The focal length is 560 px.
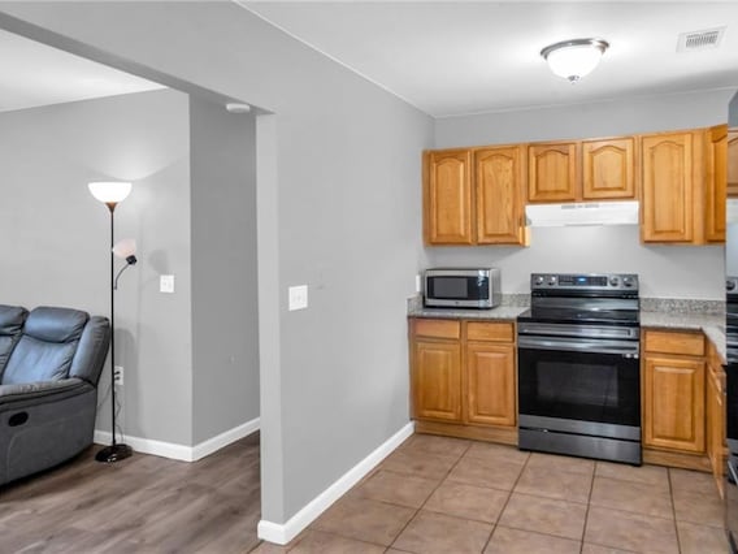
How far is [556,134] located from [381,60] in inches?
70.4

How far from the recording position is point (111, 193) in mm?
3636

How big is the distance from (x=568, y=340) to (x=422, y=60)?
2.01 meters

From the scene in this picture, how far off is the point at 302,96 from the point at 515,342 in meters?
2.19

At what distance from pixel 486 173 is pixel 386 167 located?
2.82ft

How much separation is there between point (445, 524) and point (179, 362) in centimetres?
203

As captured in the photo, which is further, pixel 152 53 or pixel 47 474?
pixel 47 474

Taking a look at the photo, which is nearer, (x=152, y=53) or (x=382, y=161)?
(x=152, y=53)

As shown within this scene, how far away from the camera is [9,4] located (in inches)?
60.8

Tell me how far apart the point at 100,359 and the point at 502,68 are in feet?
10.7

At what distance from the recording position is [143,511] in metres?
3.06

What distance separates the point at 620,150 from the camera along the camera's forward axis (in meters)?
3.80

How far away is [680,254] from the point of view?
395 centimetres

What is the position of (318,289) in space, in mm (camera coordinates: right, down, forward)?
(-272, 67, 3048)

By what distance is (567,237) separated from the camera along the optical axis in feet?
14.1

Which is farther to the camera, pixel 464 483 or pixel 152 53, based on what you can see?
pixel 464 483

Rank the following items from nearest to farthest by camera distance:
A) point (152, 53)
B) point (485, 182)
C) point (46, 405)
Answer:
1. point (152, 53)
2. point (46, 405)
3. point (485, 182)

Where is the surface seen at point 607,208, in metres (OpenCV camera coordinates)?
(1.65, -0.47, 3.81)

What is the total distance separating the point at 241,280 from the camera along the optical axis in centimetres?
413

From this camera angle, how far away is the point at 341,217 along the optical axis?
327cm

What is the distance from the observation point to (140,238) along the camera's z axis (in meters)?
3.89

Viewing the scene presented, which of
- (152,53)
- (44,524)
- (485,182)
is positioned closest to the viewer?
(152,53)

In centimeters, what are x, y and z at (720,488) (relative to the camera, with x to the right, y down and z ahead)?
(195, 117, 302)
